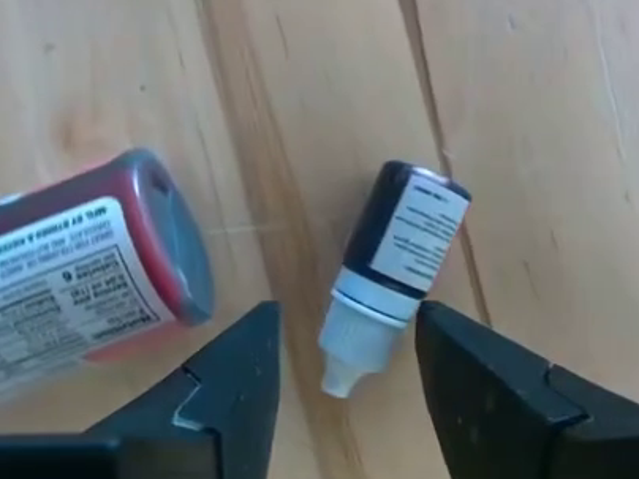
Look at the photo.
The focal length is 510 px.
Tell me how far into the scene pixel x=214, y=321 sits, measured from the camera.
Roughly 11.6cm
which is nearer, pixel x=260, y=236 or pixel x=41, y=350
Pixel x=41, y=350
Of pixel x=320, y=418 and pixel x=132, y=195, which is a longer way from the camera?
Pixel x=320, y=418
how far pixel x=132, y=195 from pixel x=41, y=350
Roughly 3.0cm
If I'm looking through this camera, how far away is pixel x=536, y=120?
Roughly 11.6cm
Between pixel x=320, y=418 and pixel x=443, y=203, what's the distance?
Roughly 5.6cm
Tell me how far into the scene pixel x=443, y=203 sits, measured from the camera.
Roughly 10.0cm
